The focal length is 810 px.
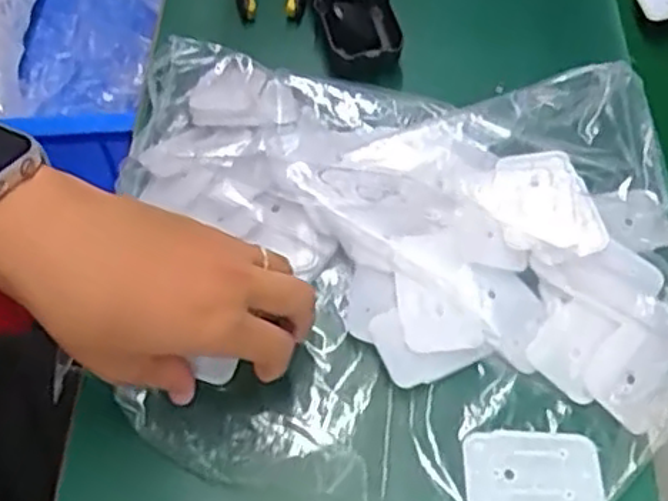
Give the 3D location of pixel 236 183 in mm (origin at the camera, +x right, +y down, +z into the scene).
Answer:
(-60, -42, 500)

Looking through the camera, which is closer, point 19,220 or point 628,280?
point 19,220

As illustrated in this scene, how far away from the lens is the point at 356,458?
1.394 feet

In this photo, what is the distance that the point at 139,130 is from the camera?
1.747 feet

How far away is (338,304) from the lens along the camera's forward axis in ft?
1.562

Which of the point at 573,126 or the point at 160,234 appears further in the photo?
the point at 573,126

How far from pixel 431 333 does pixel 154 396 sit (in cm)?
15.3

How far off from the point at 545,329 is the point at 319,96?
206mm

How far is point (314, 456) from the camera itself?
42.9 cm

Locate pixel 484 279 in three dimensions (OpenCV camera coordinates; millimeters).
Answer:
(86, 16, 463)

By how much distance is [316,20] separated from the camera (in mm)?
586

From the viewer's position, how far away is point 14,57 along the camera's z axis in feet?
2.783

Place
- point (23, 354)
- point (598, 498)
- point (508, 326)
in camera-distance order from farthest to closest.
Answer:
1. point (23, 354)
2. point (508, 326)
3. point (598, 498)

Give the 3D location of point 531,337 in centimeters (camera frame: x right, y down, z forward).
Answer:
(11.0, 4.8, 45.6)

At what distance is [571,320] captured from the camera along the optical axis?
0.455 metres

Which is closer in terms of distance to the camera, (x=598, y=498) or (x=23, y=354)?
(x=598, y=498)

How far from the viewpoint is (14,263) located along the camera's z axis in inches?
13.59

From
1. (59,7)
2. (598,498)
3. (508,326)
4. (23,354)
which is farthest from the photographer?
(59,7)

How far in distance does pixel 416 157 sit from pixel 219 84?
0.154m

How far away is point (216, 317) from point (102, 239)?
0.202 feet

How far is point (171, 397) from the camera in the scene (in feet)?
1.429

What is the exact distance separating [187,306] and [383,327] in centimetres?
12.8

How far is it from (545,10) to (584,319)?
0.328 meters
